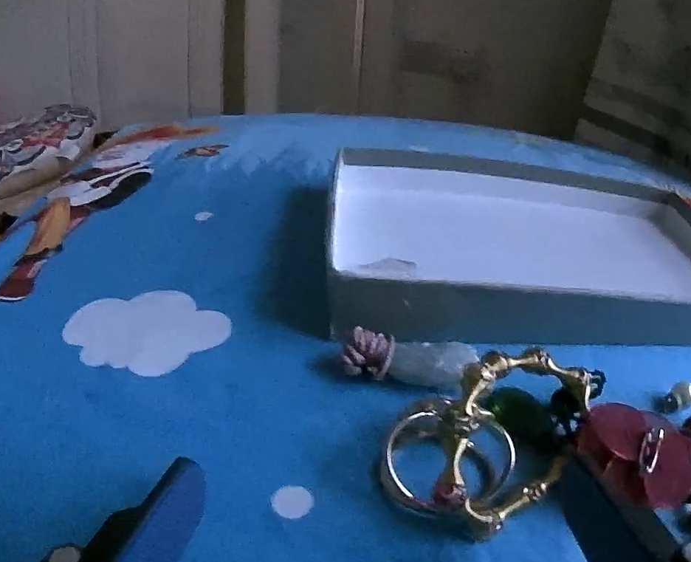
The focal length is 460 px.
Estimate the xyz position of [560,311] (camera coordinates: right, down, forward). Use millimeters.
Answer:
(94, 12, 184)

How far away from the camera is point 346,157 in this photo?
0.323 m

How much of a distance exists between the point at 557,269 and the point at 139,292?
0.780ft

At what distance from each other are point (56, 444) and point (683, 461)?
0.231 m

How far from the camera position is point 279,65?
36.14 inches

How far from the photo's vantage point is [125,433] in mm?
149

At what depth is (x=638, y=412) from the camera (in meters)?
0.134

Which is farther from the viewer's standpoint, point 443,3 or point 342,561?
point 443,3

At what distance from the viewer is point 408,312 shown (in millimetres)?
186

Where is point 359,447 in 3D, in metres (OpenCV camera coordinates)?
(0.004, 0.057, 0.149)

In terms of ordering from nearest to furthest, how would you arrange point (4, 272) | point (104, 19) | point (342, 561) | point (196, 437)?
point (342, 561)
point (196, 437)
point (4, 272)
point (104, 19)

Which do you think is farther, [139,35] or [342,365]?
[139,35]

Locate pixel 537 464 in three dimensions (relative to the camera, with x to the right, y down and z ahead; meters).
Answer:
(0.067, 0.064, 0.141)

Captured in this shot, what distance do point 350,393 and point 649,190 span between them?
32.7 centimetres

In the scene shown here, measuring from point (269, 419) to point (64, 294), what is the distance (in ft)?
0.507

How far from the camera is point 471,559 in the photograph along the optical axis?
11.3cm

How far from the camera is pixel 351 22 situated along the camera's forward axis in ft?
2.856

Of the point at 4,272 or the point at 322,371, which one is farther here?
the point at 4,272

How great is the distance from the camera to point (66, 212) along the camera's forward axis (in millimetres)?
313

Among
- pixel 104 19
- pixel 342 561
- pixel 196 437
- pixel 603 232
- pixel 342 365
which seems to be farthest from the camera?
pixel 104 19

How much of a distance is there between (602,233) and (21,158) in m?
0.797

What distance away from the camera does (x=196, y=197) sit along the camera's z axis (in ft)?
1.075

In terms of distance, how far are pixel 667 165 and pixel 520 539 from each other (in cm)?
80.5
